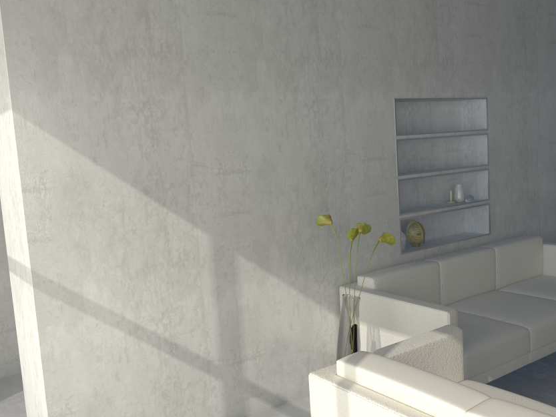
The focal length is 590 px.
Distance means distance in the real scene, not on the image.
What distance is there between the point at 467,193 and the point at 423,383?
2.81m

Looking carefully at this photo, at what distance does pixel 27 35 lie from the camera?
2.46m

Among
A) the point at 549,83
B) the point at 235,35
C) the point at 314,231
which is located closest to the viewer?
the point at 235,35

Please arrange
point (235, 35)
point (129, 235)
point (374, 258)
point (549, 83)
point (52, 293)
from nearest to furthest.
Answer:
point (52, 293), point (129, 235), point (235, 35), point (374, 258), point (549, 83)

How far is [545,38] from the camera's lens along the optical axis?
4.58 m

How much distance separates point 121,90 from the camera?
269 centimetres

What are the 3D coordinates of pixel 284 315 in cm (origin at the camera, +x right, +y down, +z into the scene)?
(4, 60, 328)

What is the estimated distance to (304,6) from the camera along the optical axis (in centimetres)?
325

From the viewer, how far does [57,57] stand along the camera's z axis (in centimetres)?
253

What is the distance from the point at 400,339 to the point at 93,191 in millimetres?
1702

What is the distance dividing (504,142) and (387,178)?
1.24m

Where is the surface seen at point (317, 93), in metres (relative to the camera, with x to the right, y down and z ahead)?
(0.22, -0.65, 3.33)

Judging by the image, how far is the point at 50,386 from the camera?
2.57m

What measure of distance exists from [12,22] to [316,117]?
160 cm

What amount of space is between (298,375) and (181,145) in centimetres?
146

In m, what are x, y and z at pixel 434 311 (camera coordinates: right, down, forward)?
(0.76, 0.50, 2.86)

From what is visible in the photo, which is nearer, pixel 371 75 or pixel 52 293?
pixel 52 293

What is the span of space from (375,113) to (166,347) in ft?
6.02

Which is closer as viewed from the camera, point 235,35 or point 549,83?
point 235,35

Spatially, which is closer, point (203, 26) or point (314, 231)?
point (203, 26)

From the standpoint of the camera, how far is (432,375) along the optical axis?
190 cm

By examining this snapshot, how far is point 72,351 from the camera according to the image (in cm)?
262

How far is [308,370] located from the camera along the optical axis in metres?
3.39
